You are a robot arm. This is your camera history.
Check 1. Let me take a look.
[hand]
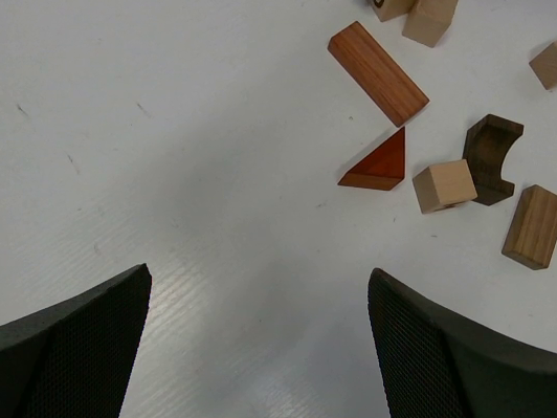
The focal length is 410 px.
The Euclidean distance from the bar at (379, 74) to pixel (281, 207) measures thirteen centimetres.
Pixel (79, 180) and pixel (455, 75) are thirty-one centimetres apart.
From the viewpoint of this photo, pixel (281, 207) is thirty centimetres away.
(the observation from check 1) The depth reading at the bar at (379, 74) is thirty-three centimetres.
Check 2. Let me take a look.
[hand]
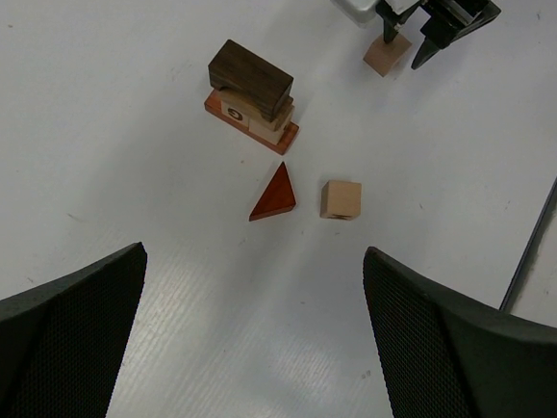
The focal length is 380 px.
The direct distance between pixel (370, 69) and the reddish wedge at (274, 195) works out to eighteen centimetres.
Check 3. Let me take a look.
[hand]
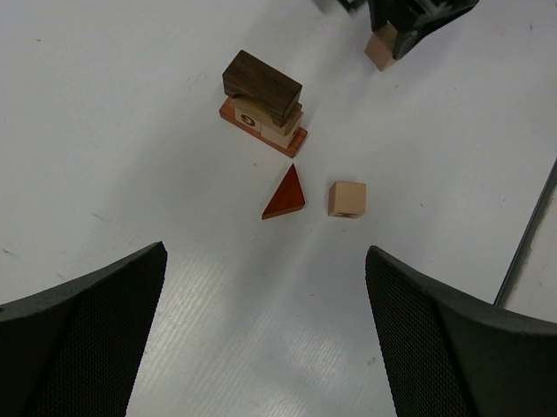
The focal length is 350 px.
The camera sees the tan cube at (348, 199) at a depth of thirty-three centimetres.
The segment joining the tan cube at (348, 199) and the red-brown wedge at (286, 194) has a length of six centimetres.
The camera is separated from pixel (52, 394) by eight centimetres.
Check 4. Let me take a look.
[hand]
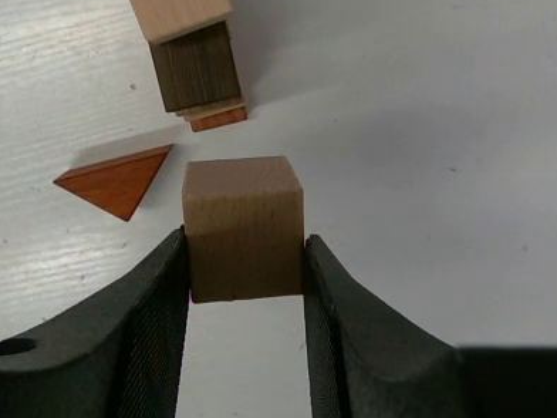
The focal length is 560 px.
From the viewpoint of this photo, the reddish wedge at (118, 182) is twenty-seven centimetres away.
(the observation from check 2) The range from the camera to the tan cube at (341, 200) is thirty-three centimetres.
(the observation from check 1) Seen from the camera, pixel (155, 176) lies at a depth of thirty centimetres.
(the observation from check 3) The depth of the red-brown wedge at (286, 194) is thirty-two centimetres.
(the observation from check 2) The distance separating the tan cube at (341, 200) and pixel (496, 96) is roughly twenty-two centimetres.
